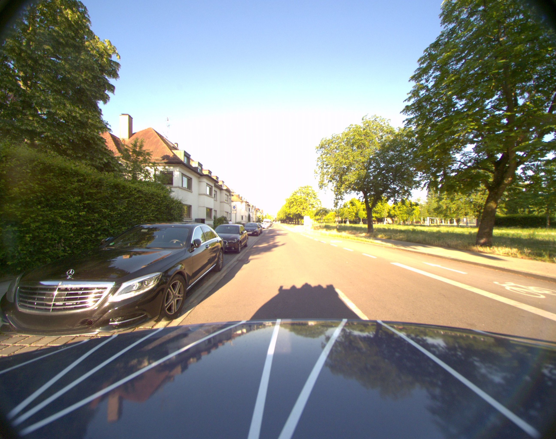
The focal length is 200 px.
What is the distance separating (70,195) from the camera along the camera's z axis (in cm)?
542

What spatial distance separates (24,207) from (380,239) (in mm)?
17619

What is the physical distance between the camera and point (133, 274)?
2.83 metres

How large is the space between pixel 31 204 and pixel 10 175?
72cm

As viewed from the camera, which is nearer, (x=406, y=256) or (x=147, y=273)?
(x=147, y=273)

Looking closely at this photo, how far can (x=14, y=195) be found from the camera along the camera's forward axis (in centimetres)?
426

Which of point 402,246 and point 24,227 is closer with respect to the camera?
point 24,227

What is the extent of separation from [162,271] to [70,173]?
17.2 feet

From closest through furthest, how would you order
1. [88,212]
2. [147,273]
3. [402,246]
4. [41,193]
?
[147,273] → [41,193] → [88,212] → [402,246]

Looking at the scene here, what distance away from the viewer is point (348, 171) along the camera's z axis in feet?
55.2

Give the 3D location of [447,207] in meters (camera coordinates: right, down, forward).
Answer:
(29.07, -2.44, 33.75)

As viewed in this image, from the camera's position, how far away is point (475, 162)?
10188mm

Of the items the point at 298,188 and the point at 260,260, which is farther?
the point at 298,188

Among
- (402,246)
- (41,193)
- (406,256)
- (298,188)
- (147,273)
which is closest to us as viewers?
(147,273)

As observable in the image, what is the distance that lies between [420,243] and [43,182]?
15.6 metres

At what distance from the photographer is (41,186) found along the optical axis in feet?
15.7

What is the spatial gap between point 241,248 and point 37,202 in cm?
706

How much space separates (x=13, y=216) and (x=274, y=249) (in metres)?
9.49

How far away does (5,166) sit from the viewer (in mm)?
4095

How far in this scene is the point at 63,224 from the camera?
538 cm

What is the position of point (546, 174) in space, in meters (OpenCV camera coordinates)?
(11.60, -2.06, 8.47)

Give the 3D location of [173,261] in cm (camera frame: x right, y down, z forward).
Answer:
(-204, 77, 378)

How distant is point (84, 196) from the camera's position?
578 centimetres
